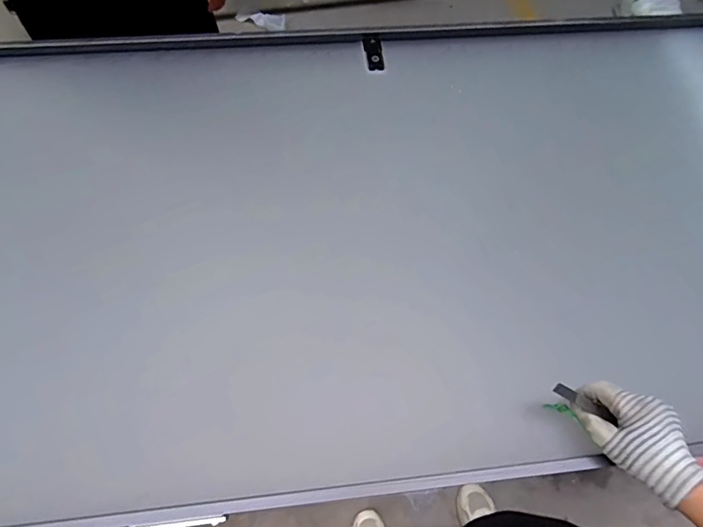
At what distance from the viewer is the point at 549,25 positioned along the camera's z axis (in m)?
0.751

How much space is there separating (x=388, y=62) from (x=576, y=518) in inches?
50.35

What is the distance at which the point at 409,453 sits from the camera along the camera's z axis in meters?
0.921

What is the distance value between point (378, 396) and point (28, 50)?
92.3 centimetres

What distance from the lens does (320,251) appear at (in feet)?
3.079

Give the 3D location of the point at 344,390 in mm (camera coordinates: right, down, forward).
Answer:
(-16, 274, 965)

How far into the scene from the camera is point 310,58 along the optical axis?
0.779 metres

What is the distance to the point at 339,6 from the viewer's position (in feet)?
6.865

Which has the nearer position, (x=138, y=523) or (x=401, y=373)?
(x=138, y=523)

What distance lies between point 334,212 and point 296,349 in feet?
1.006

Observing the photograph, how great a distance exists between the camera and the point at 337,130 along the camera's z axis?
84.5 cm

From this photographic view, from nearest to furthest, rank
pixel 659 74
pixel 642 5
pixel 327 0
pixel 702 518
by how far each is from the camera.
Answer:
pixel 702 518, pixel 659 74, pixel 642 5, pixel 327 0

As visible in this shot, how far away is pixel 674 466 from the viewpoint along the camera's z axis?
430 mm

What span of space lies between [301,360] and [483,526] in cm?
67.6

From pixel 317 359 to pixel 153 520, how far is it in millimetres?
544

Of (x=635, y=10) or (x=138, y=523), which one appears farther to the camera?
(x=635, y=10)

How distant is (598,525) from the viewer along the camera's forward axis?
3.945ft

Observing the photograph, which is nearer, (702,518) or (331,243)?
(702,518)

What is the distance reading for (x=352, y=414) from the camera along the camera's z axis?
3.161 ft

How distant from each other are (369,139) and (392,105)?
3.02 inches

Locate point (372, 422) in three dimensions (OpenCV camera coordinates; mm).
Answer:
(45, 339, 954)

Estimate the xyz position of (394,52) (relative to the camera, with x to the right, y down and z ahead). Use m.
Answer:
(0.072, -0.358, 0.758)

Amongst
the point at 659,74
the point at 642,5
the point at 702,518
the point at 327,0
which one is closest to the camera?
the point at 702,518
